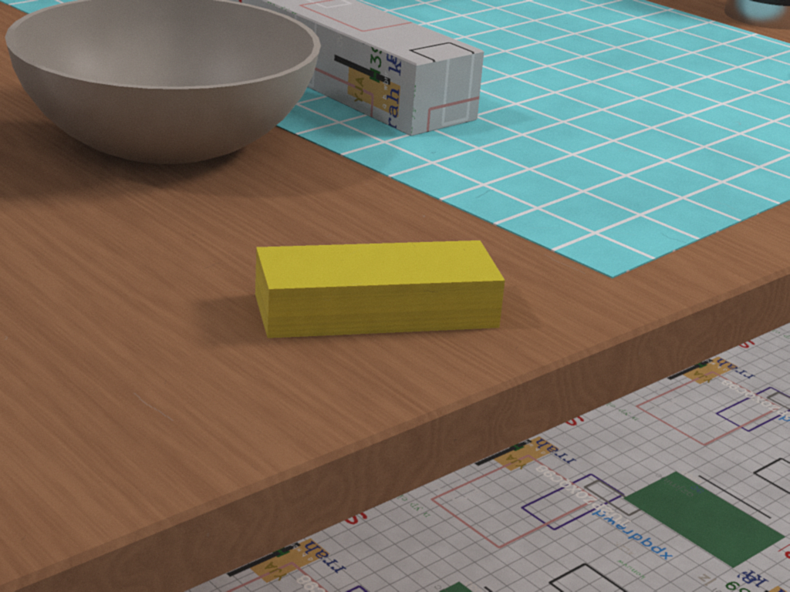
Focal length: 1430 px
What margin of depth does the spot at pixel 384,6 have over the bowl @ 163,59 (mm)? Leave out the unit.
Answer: 183
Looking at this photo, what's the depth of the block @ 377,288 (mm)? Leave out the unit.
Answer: 506
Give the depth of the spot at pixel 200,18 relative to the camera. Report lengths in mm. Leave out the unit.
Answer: 707
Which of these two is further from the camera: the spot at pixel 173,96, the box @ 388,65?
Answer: box @ 388,65
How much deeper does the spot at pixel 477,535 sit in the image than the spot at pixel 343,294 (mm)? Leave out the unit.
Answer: 967
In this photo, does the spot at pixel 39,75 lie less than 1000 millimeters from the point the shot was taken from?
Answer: Yes
